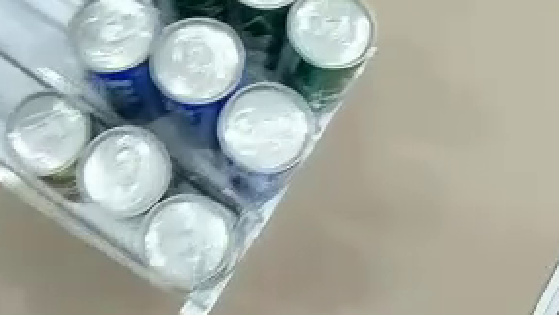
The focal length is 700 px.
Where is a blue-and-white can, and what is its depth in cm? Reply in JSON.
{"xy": [268, 120], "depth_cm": 39.1}
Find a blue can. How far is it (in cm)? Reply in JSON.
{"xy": [198, 53], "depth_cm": 39.4}
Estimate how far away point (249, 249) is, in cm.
51.7
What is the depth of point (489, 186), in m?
0.553
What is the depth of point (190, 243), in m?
0.387
